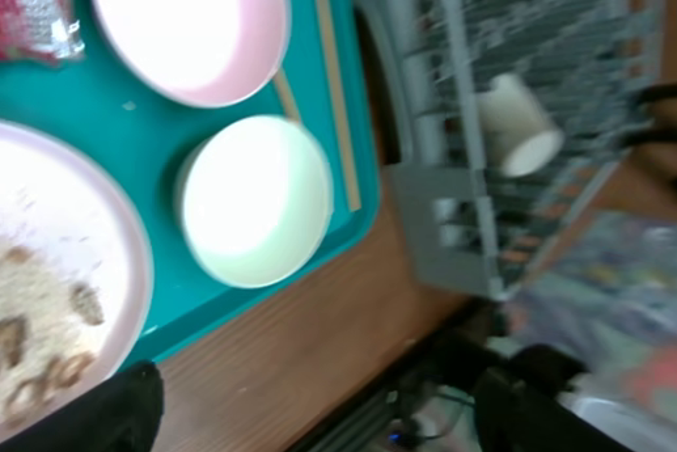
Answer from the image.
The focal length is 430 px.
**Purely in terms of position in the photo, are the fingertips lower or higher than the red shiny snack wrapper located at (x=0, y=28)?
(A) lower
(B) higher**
A

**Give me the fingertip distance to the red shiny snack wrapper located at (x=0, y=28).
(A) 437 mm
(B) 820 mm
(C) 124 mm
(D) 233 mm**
D

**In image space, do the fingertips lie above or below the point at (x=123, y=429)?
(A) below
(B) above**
B

